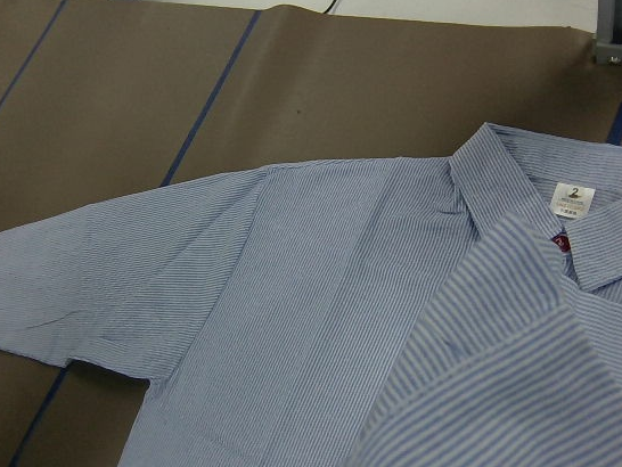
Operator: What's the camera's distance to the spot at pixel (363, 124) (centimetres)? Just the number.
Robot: 48.4
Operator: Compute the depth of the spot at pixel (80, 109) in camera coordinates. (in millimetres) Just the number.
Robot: 691
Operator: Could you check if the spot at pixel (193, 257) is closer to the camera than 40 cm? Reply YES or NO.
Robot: NO
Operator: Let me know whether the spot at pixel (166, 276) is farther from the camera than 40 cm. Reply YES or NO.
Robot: YES
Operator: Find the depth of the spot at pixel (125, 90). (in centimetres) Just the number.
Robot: 66.3
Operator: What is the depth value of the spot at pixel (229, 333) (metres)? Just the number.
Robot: 0.460
